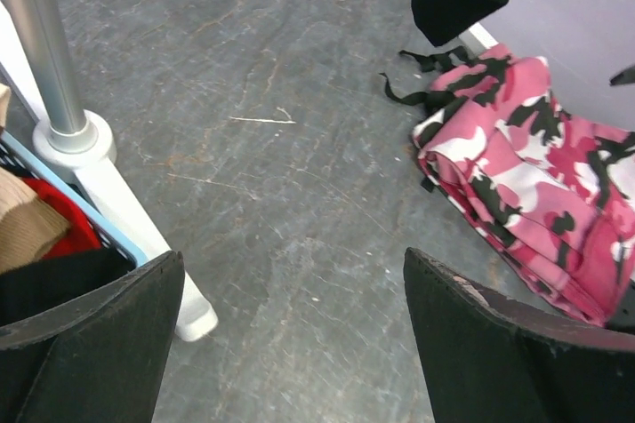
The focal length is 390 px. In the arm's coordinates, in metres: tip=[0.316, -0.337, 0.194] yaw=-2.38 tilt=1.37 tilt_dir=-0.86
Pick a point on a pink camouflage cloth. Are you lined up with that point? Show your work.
Pink camouflage cloth: pixel (551, 179)
Where the gripper would land if lowered straight down: (235, 336)
Offset right in the picture ≈ 0.346 m
Offset up in the picture ≈ 0.182 m
Picture right, in the arm's axes = (cos(yaw), sin(yaw)) = (cos(-2.38), sin(-2.38)) = (-0.724, -0.690)
Picture up, in the arm's axes = (-sin(yaw), cos(yaw)) = (0.690, -0.724)
Move = offset right · picture right + offset up · picture up = 0.346 · (-0.724, -0.690) + 0.182 · (0.690, -0.724) = (-0.125, -0.371) m
Target = tip + move = (0.316, -0.337) + (-0.125, -0.371) = (0.191, -0.708) m
Distance to move = √((-0.125)² + (-0.371)²) = 0.391 m
Lined up (within 0.02 m)? 0.391 ≥ 0.02, so no
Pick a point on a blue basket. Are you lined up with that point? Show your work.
Blue basket: pixel (12, 155)
Where the gripper would land if lowered straight down: (235, 336)
Offset right in the picture ≈ -0.153 m
Offset up in the picture ≈ 0.085 m
Picture right, in the arm's axes = (cos(yaw), sin(yaw)) = (cos(-2.38), sin(-2.38)) = (-0.724, -0.690)
Picture up, in the arm's axes = (-sin(yaw), cos(yaw)) = (0.690, -0.724)
Move = offset right · picture right + offset up · picture up = -0.153 · (-0.724, -0.690) + 0.085 · (0.690, -0.724) = (0.169, 0.044) m
Target = tip + move = (0.316, -0.337) + (0.169, 0.044) = (0.485, -0.293) m
Distance to move = √(0.169² + 0.044²) = 0.175 m
Lined up (within 0.02 m)? 0.175 ≥ 0.02, so no
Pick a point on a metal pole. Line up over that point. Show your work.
Metal pole: pixel (54, 59)
Where the gripper would land if lowered straight down: (235, 336)
Offset right in the picture ≈ -0.133 m
Offset up in the picture ≈ 0.132 m
Picture right, in the arm's axes = (cos(yaw), sin(yaw)) = (cos(-2.38), sin(-2.38)) = (-0.724, -0.690)
Picture up, in the arm's axes = (-sin(yaw), cos(yaw)) = (0.690, -0.724)
Move = offset right · picture right + offset up · picture up = -0.133 · (-0.724, -0.690) + 0.132 · (0.690, -0.724) = (0.187, -0.004) m
Target = tip + move = (0.316, -0.337) + (0.187, -0.004) = (0.503, -0.341) m
Distance to move = √(0.187² + (-0.004)²) = 0.187 m
Lined up already (within 0.02 m)? 0.187 ≥ 0.02, so no
